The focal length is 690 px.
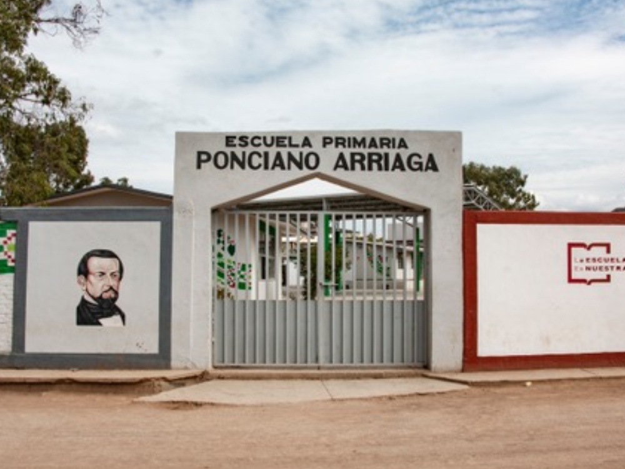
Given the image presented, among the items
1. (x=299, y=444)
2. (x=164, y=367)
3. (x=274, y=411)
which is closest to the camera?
(x=299, y=444)

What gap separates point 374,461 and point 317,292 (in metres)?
4.08

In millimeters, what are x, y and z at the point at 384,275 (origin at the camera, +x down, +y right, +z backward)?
(584, 1030, -9785)

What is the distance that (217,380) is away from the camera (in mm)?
9294

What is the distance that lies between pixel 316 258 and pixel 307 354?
1369 mm

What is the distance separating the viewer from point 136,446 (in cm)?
635

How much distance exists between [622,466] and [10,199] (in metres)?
14.6

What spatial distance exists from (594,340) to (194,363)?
571 centimetres

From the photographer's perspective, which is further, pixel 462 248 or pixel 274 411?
pixel 462 248

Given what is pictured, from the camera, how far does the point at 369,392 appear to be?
338 inches

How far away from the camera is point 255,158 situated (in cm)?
962

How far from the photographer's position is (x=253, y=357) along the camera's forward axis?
972 centimetres

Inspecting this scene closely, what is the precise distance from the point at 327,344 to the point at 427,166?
9.45 ft

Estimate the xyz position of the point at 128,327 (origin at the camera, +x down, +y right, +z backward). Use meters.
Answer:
(1.28, -2.54, -9.47)

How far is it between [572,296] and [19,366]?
7.84 m

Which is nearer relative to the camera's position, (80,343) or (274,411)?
(274,411)

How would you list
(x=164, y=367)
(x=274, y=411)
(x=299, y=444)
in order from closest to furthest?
(x=299, y=444), (x=274, y=411), (x=164, y=367)

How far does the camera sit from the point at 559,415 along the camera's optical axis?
7.51 meters

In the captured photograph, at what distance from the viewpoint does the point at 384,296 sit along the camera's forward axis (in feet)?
32.3

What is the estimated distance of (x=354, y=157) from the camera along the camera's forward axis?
9623 millimetres

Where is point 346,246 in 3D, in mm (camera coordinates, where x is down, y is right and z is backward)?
(174, 488, -9834)

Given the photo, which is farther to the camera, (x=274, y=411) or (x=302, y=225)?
(x=302, y=225)

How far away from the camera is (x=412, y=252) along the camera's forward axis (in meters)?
10.0
